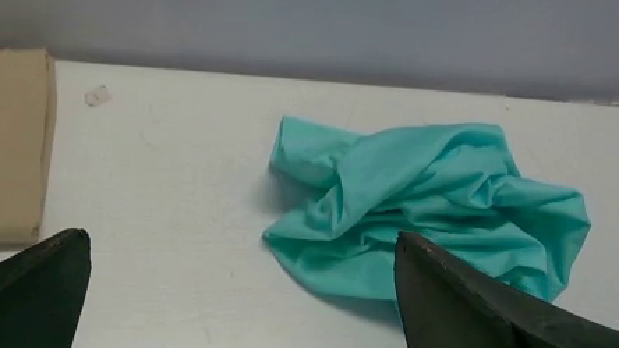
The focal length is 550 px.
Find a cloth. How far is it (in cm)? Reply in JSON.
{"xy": [441, 183], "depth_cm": 44.2}
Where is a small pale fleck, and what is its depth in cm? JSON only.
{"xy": [96, 96], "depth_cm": 57.7}
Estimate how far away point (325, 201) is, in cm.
47.2
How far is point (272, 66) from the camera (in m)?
0.648
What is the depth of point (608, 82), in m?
0.749
